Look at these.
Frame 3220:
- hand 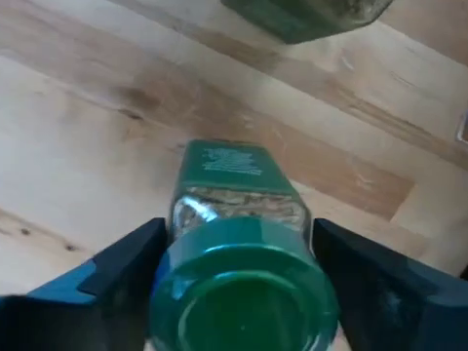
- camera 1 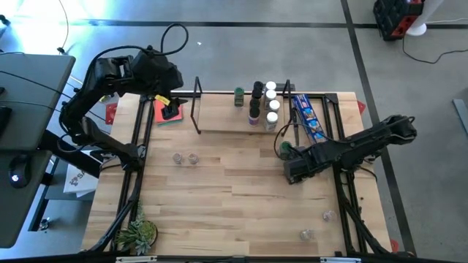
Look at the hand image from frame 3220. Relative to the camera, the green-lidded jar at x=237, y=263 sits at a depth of 0.069 m.
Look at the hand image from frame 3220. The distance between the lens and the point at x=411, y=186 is 0.187 m.
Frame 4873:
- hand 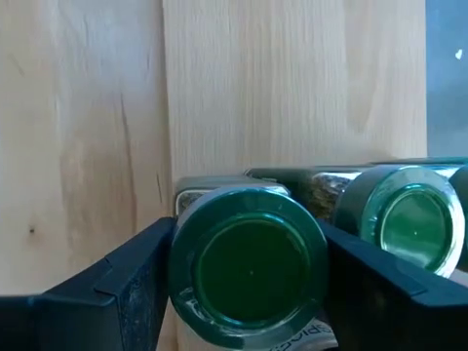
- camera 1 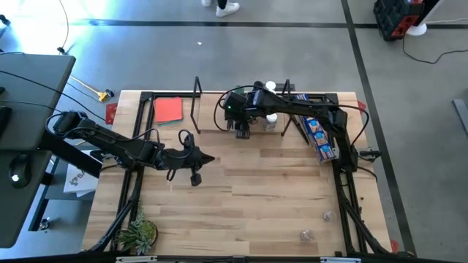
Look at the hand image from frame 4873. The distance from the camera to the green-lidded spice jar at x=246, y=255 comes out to 0.084 m.
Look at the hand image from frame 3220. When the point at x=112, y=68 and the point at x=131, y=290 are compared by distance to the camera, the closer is the point at x=131, y=290.
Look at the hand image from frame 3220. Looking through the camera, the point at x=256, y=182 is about 0.105 m away.
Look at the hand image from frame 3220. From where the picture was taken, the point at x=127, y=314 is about 0.069 m away.
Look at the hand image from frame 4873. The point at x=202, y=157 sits 0.194 m from the camera.
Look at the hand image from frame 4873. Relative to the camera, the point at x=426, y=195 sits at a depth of 0.109 m.
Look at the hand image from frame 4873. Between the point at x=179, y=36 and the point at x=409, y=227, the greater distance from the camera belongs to the point at x=179, y=36.
